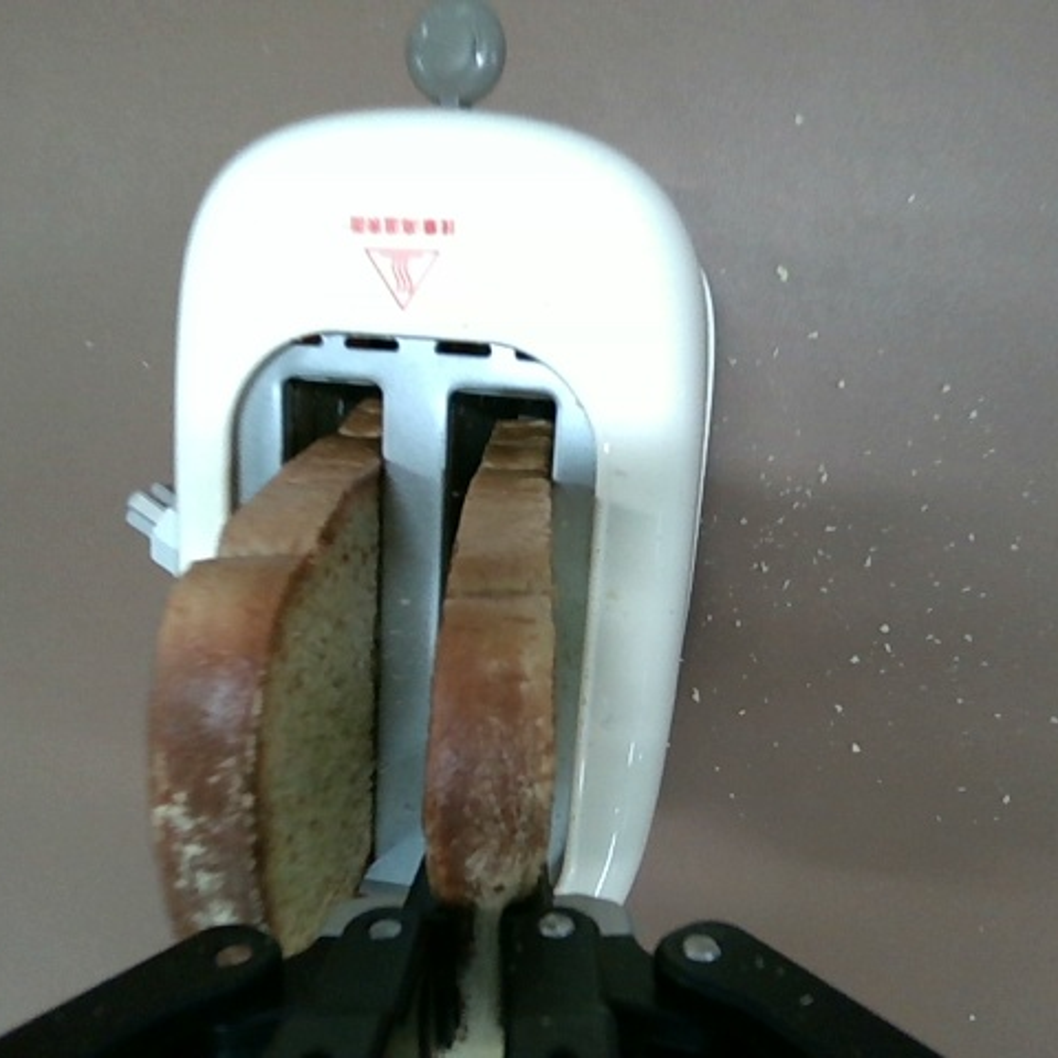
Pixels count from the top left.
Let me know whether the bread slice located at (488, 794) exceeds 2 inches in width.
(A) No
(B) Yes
(A)
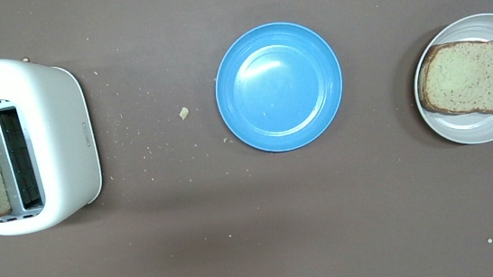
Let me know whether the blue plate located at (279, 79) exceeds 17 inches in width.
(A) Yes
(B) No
(B)
